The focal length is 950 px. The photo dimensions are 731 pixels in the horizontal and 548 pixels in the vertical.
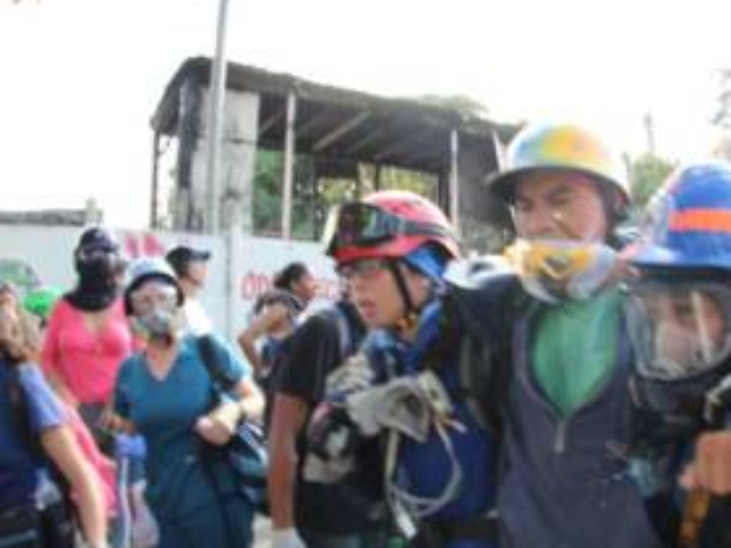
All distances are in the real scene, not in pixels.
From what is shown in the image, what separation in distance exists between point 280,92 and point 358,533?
37.7 ft

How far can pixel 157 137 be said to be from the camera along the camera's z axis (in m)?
17.6

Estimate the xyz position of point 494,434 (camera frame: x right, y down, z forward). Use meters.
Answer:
(0.31, 0.39, 2.26)

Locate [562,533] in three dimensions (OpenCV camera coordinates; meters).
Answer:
(0.43, 0.57, 2.01)

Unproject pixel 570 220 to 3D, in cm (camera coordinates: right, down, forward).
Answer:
(47, -12, 213)

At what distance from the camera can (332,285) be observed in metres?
11.1

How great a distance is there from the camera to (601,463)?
1976mm

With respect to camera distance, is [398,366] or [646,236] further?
[398,366]

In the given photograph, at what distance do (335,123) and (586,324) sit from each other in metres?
14.0

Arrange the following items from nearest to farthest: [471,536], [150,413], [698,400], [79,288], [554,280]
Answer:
[698,400] → [554,280] → [471,536] → [150,413] → [79,288]

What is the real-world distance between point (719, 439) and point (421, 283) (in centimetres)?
140

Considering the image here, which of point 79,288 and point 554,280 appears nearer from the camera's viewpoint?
point 554,280

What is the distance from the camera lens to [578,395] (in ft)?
6.62

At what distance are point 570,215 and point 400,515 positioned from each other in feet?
2.90

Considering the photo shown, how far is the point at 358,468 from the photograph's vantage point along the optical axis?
2.50 m

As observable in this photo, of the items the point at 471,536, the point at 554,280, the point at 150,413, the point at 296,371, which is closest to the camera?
the point at 554,280

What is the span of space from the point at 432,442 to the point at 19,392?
1187 mm

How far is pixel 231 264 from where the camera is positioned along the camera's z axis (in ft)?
33.5

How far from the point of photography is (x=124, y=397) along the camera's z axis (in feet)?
12.5

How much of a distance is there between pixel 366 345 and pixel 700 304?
128 centimetres

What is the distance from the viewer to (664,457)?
66.3 inches

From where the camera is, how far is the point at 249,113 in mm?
14126
